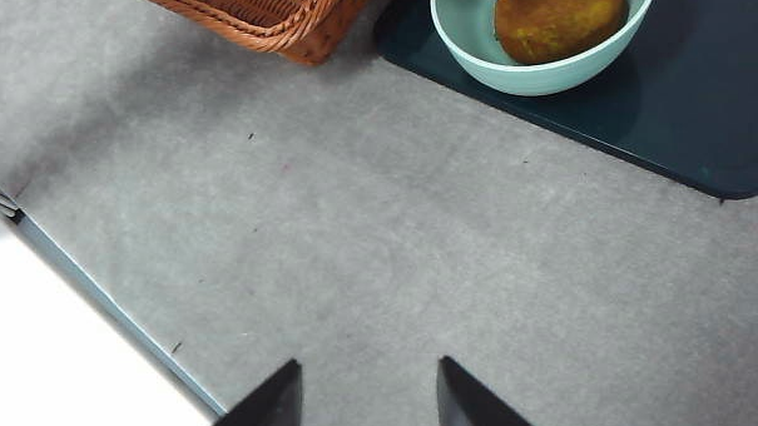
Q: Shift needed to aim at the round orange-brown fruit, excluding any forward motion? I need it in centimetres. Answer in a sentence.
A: Move 9.8cm right and 6.9cm up to align with the round orange-brown fruit.
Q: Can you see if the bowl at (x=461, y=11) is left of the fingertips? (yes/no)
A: no
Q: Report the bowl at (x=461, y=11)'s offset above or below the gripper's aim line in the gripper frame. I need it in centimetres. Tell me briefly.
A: It's 7.8cm up in the gripper's frame.
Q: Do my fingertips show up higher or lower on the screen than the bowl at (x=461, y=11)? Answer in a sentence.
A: In the picture, the fingertips appear lower than the bowl at (x=461, y=11).
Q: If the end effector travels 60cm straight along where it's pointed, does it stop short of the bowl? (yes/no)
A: no
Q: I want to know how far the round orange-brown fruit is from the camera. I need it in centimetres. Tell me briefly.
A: Its depth is about 31.8cm.
